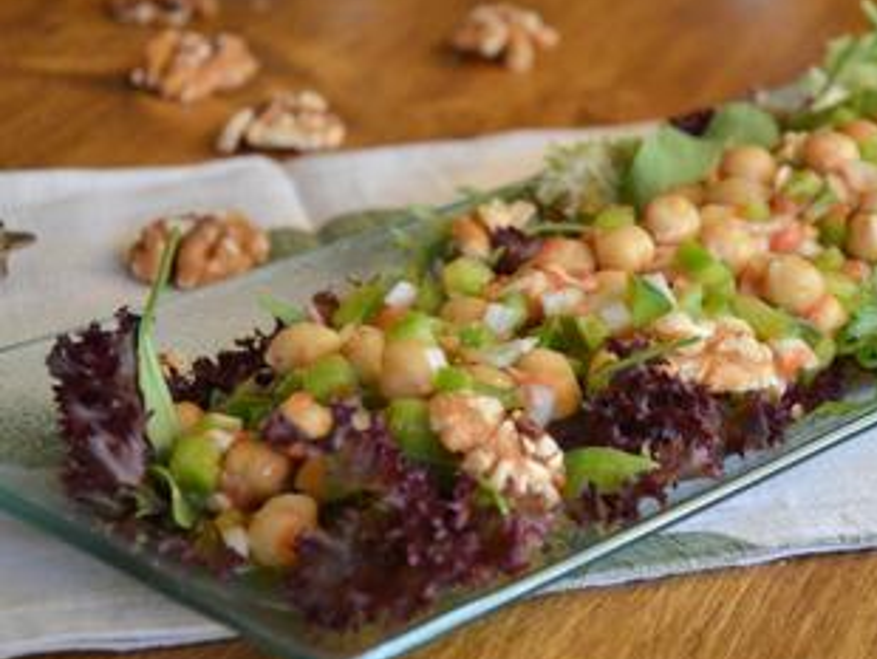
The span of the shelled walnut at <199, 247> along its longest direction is 3.2cm.
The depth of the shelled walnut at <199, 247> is 77.3cm.
